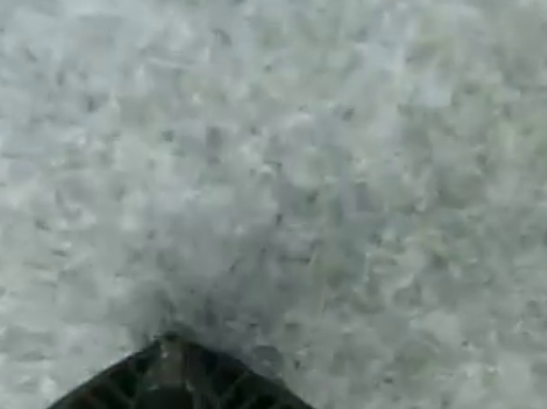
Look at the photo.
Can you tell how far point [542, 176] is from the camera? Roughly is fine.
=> I'd estimate 0.11 meters.
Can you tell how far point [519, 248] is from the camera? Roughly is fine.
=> I'd estimate 0.11 meters.
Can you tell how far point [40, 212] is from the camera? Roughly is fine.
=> I'd estimate 0.11 meters.
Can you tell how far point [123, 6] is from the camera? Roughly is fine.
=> I'd estimate 0.10 meters.
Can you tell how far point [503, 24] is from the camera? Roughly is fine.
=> I'd estimate 0.10 meters.
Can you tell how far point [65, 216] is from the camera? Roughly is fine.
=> I'd estimate 0.11 meters.
